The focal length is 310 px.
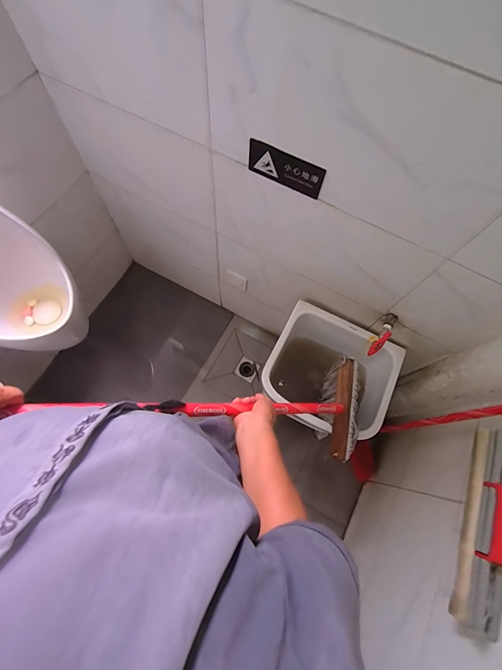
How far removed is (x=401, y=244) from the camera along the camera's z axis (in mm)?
693

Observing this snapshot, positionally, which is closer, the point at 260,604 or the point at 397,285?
the point at 260,604

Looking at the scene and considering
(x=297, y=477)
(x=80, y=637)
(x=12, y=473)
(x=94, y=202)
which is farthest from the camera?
(x=297, y=477)

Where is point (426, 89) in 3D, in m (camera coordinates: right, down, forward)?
(0.263, -0.368, 0.462)

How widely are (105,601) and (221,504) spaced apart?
109mm

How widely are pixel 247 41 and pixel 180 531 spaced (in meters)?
0.680

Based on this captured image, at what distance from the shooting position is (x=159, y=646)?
0.485 feet

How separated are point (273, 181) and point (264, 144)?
0.282ft

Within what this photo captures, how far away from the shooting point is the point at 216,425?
1.775ft

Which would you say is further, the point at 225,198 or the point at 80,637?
the point at 225,198

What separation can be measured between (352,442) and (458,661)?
414mm

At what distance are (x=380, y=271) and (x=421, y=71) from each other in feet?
1.350

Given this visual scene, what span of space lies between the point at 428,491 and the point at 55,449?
3.208ft

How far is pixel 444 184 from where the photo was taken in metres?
0.543

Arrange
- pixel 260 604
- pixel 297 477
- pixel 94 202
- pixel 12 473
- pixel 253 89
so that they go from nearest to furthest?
pixel 260 604
pixel 12 473
pixel 253 89
pixel 94 202
pixel 297 477

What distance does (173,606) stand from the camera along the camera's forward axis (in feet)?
0.540

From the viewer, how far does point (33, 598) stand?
15.6cm

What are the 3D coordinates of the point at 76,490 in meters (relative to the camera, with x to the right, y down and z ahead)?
(-0.131, 0.116, 0.230)

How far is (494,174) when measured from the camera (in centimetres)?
49.0

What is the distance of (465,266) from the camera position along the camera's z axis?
24.88 inches

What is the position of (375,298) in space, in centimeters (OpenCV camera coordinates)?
(35.2, -10.2, 86.9)

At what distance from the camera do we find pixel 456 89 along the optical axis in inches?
17.59

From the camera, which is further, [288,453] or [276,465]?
[288,453]
